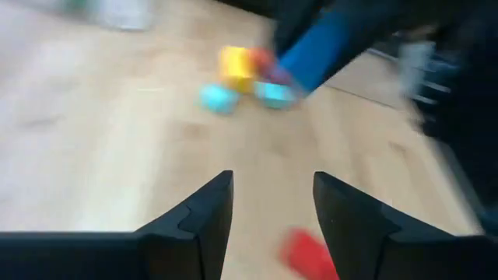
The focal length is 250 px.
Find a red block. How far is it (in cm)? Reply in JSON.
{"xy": [305, 255], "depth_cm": 21.3}
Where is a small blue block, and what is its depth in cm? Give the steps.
Pixel: (219, 97)
Edges: (201, 92), (234, 106)
Apparent span = sqrt((234 - 201)^2 + (106 - 92)^2) = 36 px
Actual span ≈ 4.5 cm
Distance = focal length * actual span / apparent span = 250 * 4.5 / 36 = 31.2 cm
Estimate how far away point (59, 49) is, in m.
0.271
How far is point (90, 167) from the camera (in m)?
0.213
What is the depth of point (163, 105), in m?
0.276
